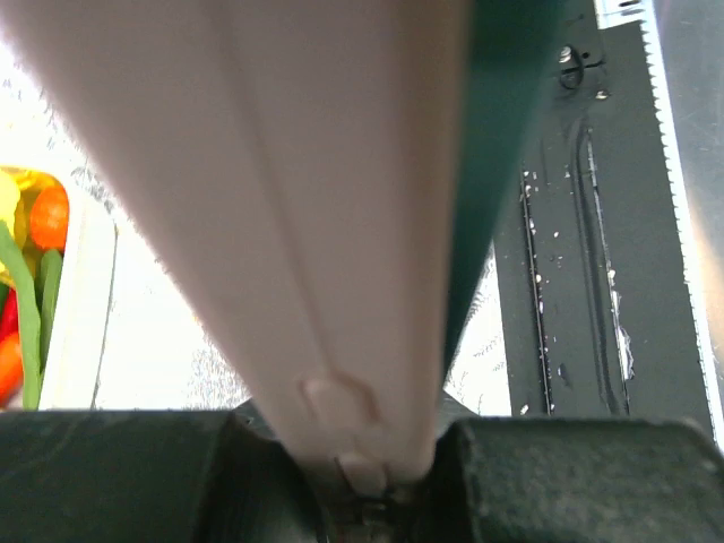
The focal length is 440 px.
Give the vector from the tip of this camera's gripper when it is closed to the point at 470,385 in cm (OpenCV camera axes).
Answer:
(10.0, 8.2, 25.7)

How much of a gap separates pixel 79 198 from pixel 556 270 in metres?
0.478

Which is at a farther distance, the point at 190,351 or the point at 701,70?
the point at 190,351

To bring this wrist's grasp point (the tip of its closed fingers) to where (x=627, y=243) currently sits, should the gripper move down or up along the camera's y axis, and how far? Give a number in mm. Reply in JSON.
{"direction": "up", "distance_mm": 47}

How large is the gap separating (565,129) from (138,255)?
0.475 meters

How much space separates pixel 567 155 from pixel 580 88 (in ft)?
0.210

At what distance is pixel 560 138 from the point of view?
40.9cm

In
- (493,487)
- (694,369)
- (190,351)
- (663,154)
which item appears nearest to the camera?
(493,487)

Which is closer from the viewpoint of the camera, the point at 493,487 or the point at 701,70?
the point at 493,487

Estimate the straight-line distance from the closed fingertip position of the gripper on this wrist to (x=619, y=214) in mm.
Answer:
339

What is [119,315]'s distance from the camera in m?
0.508

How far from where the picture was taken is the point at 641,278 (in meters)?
0.377

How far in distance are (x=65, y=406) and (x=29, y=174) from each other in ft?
0.811

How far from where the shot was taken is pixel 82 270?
17.90 inches

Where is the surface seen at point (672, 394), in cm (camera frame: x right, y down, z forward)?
(25.6, 9.8, 36.2)

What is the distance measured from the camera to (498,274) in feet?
1.354

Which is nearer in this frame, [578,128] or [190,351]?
[578,128]

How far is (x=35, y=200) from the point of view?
461 mm

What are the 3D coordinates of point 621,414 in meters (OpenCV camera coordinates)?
(0.219, 0.118, 0.371)

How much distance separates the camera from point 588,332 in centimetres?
38.5

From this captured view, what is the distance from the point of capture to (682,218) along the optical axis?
14.79 inches

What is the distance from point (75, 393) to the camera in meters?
0.463

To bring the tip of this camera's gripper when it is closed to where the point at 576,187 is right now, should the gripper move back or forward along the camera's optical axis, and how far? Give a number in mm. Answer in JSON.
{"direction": "forward", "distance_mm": 253}

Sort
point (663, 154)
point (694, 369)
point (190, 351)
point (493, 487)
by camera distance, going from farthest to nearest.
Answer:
point (190, 351) → point (663, 154) → point (694, 369) → point (493, 487)

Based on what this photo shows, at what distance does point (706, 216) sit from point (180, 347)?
523 millimetres

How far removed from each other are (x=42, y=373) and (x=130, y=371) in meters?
0.082

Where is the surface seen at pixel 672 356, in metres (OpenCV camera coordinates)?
(0.258, 0.068, 0.365)
